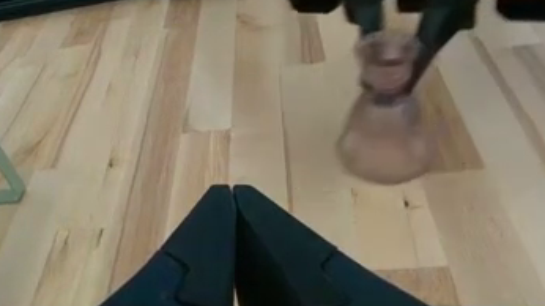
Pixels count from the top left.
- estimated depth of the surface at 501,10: 0.369 meters
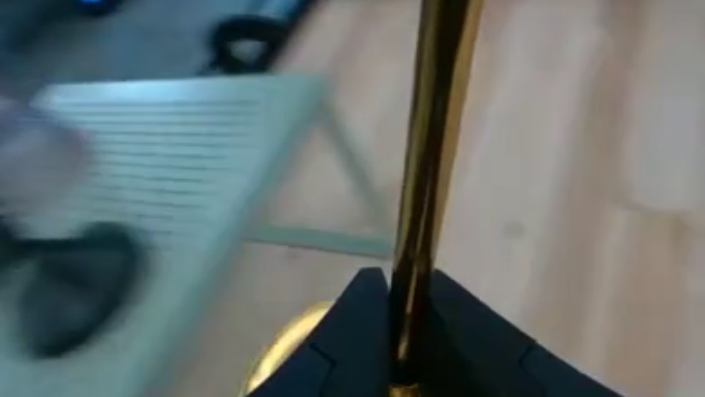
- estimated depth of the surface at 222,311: 0.438 meters
